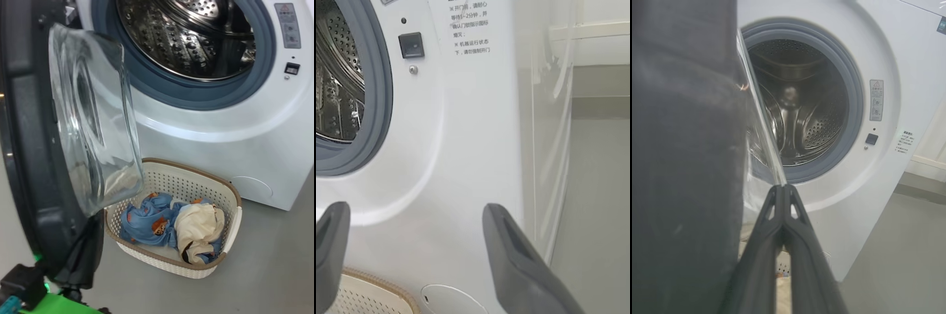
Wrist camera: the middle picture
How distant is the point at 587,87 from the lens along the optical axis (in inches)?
46.75

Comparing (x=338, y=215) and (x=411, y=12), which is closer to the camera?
(x=338, y=215)

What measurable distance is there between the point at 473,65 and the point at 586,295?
1.607 feet

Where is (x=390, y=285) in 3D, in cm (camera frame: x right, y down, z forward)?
(-12.2, 19.3, 47.9)

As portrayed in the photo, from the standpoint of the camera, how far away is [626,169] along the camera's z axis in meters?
0.912

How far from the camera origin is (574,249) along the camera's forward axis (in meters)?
0.705

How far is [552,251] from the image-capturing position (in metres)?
0.675

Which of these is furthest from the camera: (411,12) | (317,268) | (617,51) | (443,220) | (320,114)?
(617,51)

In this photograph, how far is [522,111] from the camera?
0.321 meters

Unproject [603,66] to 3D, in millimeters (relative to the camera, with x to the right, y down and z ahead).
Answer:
(442, -311, 1303)

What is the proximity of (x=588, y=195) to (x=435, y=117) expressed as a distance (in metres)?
0.593

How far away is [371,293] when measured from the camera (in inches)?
20.13

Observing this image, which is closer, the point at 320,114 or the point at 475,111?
the point at 475,111

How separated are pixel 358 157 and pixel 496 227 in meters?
0.357

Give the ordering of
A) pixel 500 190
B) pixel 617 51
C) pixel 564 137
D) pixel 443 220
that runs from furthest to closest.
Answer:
pixel 617 51 → pixel 564 137 → pixel 443 220 → pixel 500 190

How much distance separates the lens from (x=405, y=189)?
41.8cm

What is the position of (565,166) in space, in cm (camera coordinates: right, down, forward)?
(19.6, 2.2, 78.7)

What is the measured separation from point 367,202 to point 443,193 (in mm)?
142

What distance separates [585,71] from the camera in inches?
51.21

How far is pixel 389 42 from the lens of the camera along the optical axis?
32.7 centimetres

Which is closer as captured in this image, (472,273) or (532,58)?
(532,58)

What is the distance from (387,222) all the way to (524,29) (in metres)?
0.288

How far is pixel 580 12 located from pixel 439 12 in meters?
1.016
